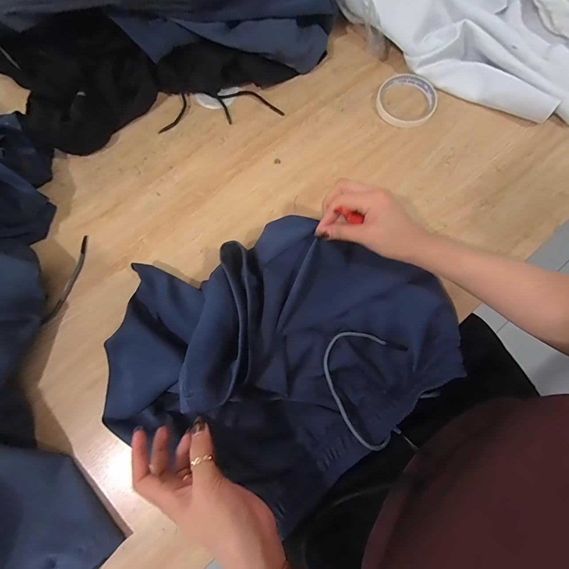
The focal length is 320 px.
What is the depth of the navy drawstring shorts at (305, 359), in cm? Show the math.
Edge pixels: (131, 267), (400, 428)
Actual size ~ 35.3 cm
Apparent size = sqrt((400 - 131)**2 + (428 - 267)**2) = 313 px
Distance from the camera = focal length * actual size / apparent size = 320 * 35.3 / 313 = 36.1 cm
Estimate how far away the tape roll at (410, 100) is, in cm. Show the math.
Edge pixels: (375, 100), (437, 100)
Actual size ~ 9.4 cm
Apparent size = 437 - 375 = 62 px
Distance from the camera = focal length * actual size / apparent size = 320 * 9.4 / 62 = 48.5 cm
